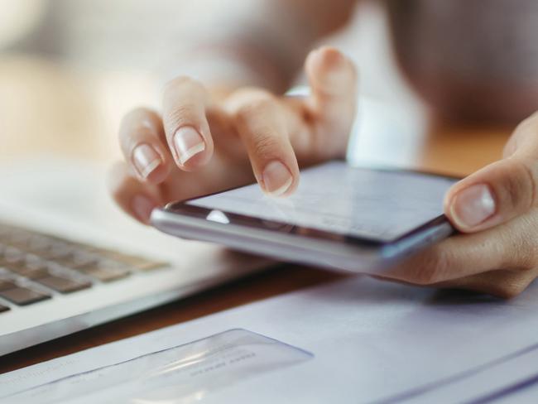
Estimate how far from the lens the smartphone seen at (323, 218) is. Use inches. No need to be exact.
Approx. 13 inches.
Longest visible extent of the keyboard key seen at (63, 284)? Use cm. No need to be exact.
Approx. 2 centimeters.
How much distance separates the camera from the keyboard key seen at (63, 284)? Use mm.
Approx. 360 millimeters.
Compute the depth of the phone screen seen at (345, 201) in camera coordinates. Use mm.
Approx. 349 millimeters.
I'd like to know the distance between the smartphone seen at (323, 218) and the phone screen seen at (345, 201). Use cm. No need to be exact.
Approx. 3 centimeters.
